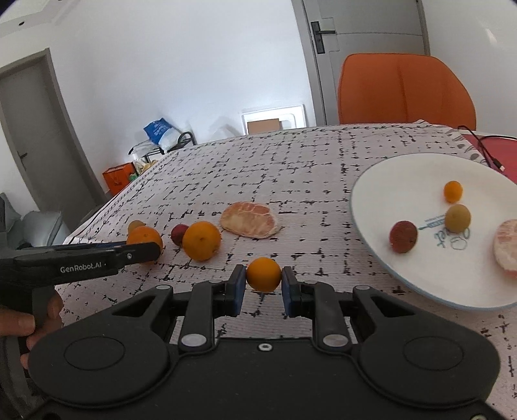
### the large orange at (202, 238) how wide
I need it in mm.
Around 35 millimeters across.

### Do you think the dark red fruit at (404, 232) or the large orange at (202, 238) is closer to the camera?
The dark red fruit is closer to the camera.

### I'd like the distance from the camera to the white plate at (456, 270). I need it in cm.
About 14.7 centimeters.

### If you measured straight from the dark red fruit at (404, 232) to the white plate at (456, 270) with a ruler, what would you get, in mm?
About 59 millimeters.

